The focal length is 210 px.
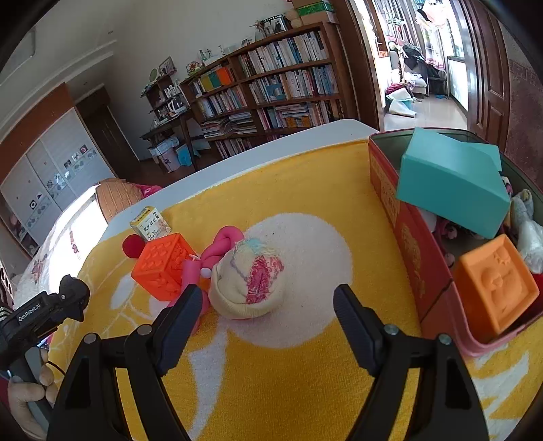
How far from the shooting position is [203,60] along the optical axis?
4.802 ft

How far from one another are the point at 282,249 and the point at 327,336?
3.99 inches

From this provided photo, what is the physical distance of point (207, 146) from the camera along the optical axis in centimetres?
254.5

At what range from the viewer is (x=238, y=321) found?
16.9 cm

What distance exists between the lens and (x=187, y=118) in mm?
1949

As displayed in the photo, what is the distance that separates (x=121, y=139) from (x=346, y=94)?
527.2cm

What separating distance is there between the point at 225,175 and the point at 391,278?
369mm

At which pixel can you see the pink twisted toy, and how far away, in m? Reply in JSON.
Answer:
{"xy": [221, 243], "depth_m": 0.221}

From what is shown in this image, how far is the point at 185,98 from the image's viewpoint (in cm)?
181.8

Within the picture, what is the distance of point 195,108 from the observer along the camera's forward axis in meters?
1.88

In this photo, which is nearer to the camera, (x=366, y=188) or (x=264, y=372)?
(x=264, y=372)

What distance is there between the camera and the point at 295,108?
1.36 metres

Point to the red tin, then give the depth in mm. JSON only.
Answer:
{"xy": [407, 237], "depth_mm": 136}

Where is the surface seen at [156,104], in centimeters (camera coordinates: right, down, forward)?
(-152.0, -175.5, 220.1)

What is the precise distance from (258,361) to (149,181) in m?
3.55

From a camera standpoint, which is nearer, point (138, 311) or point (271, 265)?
point (271, 265)

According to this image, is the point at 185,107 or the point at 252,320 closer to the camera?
the point at 252,320

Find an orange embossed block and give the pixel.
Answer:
[494,285]

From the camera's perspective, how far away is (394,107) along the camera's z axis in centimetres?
203.5

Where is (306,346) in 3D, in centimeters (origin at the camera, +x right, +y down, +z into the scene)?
(2.9, 8.3, 13.4)

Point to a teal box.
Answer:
[448, 183]
